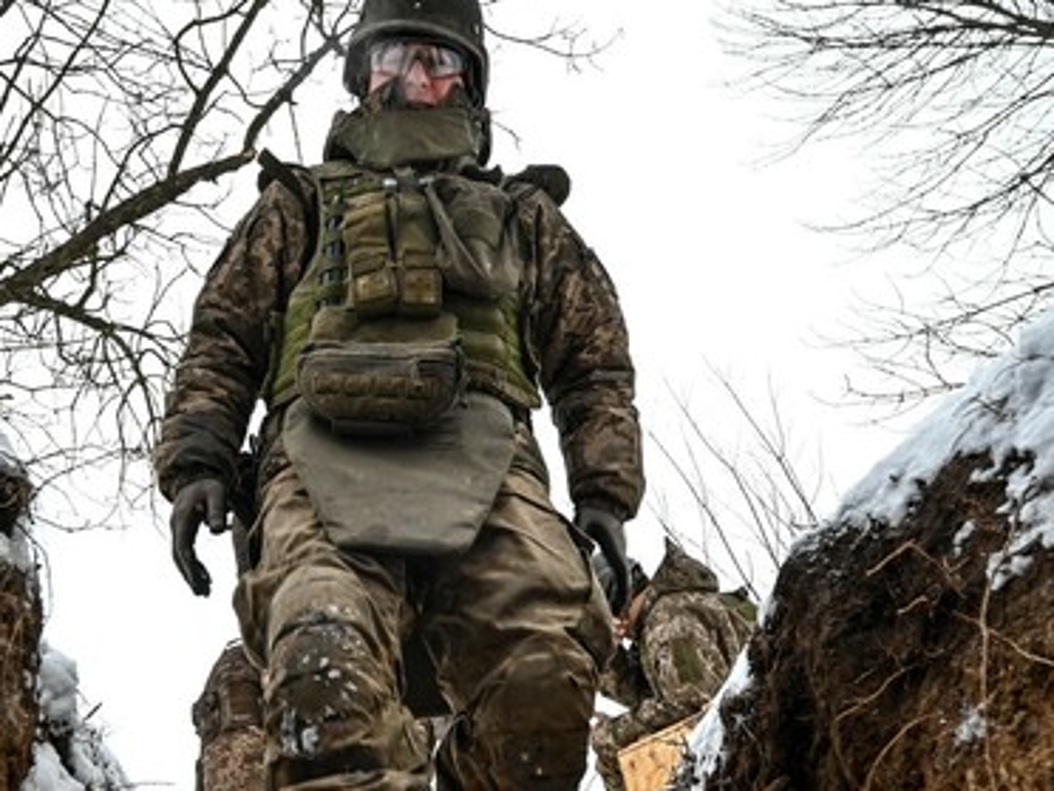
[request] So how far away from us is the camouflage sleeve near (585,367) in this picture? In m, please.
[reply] 2.09
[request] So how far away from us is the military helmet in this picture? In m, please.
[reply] 2.21
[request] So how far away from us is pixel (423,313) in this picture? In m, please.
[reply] 1.87
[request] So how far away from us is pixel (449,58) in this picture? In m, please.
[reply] 2.20
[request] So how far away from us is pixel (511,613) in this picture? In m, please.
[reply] 1.73
